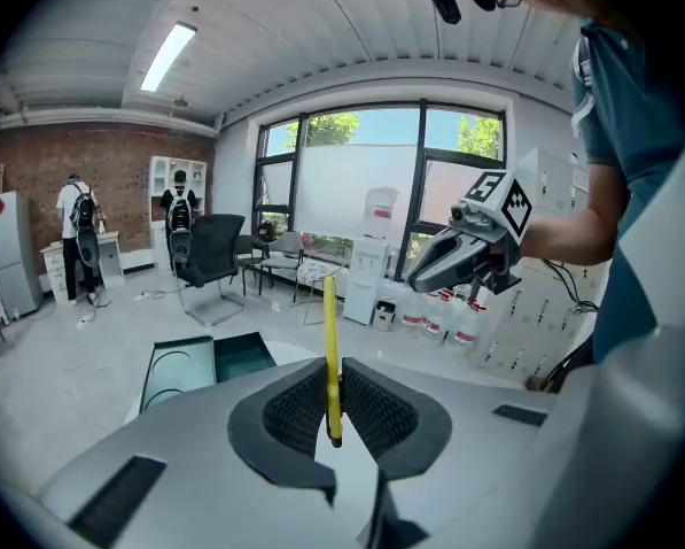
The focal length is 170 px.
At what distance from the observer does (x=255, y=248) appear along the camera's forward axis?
2.753 metres

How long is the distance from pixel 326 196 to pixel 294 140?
49.03 inches

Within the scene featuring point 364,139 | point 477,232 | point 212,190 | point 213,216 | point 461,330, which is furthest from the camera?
point 212,190

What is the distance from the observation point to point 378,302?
1998 millimetres

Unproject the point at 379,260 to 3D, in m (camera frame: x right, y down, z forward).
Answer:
(0.359, -0.140, 1.676)

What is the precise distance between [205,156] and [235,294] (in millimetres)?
3244

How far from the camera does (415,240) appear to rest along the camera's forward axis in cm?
208.9

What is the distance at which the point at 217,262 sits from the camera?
1.387m

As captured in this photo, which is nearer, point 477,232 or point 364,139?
point 477,232

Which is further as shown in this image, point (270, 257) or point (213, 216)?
point (270, 257)

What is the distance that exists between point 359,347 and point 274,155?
3282 mm

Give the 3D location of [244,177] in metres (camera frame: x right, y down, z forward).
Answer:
(-1.777, -1.797, 2.683)

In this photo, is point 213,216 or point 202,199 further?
point 202,199

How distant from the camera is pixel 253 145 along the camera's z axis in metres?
2.567

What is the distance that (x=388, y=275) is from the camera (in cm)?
229.7

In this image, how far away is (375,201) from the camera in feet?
5.261

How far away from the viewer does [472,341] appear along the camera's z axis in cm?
148.8

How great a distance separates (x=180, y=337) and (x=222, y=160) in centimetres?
355.5

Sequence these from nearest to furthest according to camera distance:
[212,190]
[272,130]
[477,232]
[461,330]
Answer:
[477,232] < [461,330] < [272,130] < [212,190]

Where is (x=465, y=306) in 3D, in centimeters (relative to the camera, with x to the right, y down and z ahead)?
(127.6, 32.5, 159.0)

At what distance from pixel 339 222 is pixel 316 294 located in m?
1.107

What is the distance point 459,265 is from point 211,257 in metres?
1.723

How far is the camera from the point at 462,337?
1.510 m
